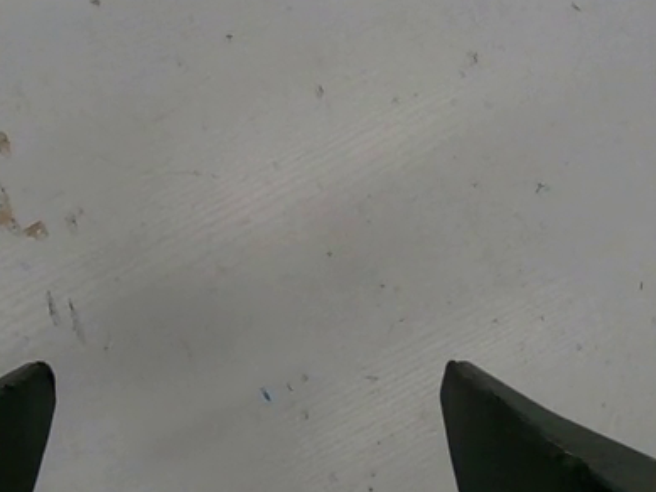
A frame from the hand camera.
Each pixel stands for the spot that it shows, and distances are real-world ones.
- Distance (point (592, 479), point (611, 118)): 27.7 centimetres
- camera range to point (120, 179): 27.0 centimetres
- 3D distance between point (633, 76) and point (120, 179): 24.8 centimetres
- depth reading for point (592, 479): 8.5 centimetres
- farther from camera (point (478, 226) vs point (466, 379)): point (478, 226)
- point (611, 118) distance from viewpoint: 32.6 centimetres
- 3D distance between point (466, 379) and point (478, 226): 18.2 centimetres
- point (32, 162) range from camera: 26.2 centimetres
